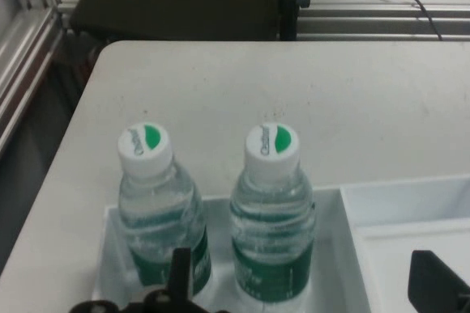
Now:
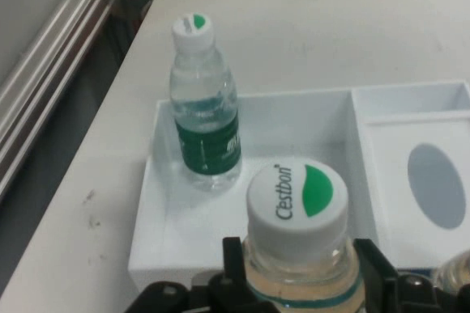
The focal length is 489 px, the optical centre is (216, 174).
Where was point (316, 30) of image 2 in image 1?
[287, 91]
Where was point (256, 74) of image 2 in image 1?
[222, 147]
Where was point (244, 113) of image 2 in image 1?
[214, 217]
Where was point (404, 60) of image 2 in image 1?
[389, 127]
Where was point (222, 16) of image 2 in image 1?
[179, 74]
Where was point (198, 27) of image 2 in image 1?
[151, 146]
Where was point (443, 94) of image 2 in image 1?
[448, 190]
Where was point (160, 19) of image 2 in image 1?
[109, 79]
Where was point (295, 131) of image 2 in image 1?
hidden
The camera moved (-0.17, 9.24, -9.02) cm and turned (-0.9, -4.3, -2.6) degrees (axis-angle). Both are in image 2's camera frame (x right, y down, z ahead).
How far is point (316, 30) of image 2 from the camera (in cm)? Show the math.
Same point in image 1: (287, 91)
Lens distortion: small
Without the rotation = (287, 91) rotated by (0.9, 4.3, 2.6) degrees = (329, 86)
Shift in y = 86 - 30 = 56 px
Pixels from centre = 86 - 174 = -88 px
Depth = (focal length × move down - pixels from centre × move ahead) / shift = (489 × 9.24 - (-88) × (-9.02)) / 56 = (4518.36 - 793.76) / 56 = 3724.6 / 56 = 66.5 cm
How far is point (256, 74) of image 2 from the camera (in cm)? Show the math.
Same point in image 1: (222, 147)
Lens distortion: small
Without the rotation = (222, 147) rotated by (0.9, 4.3, 2.6) degrees = (260, 140)
Shift in y = 140 - 74 = 66 px
Pixels from centre = 140 - 174 = -34 px
Depth = (focal length × move down - pixels from centre × move ahead) / shift = (489 × 9.24 - (-34) × (-9.02)) / 66 = (4518.36 - 306.68) / 66 = 4211.68 / 66 = 63.8 cm
